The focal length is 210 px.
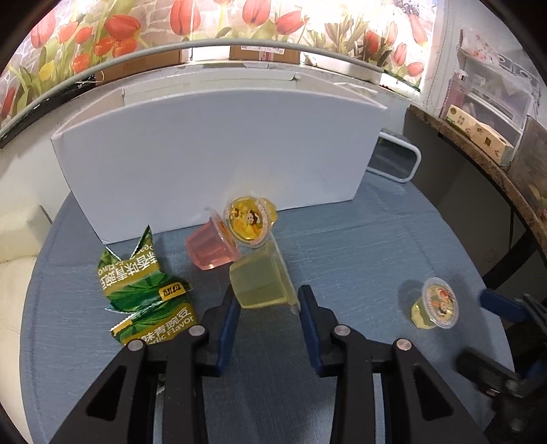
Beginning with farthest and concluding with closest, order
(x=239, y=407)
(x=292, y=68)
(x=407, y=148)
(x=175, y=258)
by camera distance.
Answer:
(x=292, y=68), (x=407, y=148), (x=175, y=258), (x=239, y=407)

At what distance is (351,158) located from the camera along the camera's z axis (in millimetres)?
188

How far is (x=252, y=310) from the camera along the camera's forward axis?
0.14m

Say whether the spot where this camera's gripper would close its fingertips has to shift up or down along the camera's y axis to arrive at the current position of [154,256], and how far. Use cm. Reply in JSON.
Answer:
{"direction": "up", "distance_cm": 2.1}

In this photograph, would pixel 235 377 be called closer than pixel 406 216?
Yes

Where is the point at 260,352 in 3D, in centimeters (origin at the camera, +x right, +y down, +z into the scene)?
(-0.6, 7.6, 12.4)

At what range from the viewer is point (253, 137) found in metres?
0.14

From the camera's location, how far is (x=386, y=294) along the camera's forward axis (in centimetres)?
15.9

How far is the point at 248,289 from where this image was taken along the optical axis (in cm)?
10.9

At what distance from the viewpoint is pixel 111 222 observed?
0.15 meters

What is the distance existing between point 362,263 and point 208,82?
0.32 m

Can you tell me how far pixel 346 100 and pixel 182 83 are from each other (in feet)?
0.80

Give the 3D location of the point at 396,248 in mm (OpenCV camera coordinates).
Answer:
(135, 13, 196)

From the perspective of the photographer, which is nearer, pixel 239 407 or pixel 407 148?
pixel 239 407

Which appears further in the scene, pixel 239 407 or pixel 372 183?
pixel 372 183

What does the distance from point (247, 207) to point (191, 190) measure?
0.05 metres

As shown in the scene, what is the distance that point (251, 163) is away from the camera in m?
0.16

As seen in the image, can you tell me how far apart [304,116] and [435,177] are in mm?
1026

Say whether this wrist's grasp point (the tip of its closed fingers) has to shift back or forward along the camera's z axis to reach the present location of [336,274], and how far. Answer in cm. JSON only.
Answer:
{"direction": "forward", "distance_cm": 3.9}

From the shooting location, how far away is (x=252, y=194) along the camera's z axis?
0.602 feet

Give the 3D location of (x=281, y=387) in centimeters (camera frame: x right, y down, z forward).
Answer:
(0.7, 9.6, 10.8)

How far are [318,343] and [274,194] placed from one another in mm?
145

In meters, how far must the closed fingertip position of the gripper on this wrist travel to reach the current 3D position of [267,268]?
0.03

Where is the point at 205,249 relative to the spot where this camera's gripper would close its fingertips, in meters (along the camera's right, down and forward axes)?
(-0.044, -0.026, 0.008)

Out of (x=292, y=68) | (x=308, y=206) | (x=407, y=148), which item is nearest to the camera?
(x=308, y=206)

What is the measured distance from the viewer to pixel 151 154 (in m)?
0.12

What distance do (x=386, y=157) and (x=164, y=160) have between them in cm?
29.9
